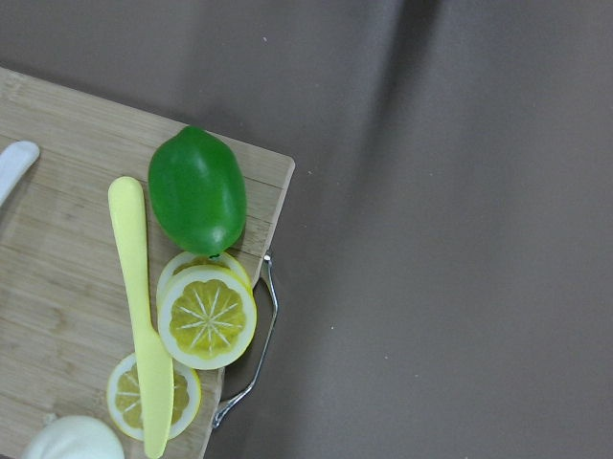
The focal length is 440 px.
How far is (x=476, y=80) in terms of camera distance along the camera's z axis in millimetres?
281

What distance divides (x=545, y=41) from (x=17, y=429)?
417 millimetres

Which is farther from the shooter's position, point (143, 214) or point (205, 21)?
point (205, 21)

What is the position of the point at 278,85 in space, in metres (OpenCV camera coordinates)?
(-0.019, -0.093, 0.288)

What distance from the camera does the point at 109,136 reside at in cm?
27.8

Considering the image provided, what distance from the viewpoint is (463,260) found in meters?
0.282

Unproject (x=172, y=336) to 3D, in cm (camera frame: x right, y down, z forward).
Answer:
(-7.9, 6.4, 26.1)

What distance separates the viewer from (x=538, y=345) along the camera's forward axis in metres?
0.280

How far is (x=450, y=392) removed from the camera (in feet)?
0.929

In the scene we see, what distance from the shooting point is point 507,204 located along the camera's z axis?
280 millimetres

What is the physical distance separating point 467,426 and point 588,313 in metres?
0.105

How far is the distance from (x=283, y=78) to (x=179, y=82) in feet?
0.224

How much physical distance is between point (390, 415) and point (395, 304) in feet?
0.235

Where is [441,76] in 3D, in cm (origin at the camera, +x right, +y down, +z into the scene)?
(8.5, -9.7, 28.2)

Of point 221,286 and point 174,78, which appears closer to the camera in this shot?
point 221,286

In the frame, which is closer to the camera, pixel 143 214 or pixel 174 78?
pixel 143 214

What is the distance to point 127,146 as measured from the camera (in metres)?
0.277

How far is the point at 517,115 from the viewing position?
0.916 feet

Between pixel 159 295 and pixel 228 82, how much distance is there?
143 millimetres

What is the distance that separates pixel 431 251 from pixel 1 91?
11.53 inches

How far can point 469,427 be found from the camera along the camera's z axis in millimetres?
282
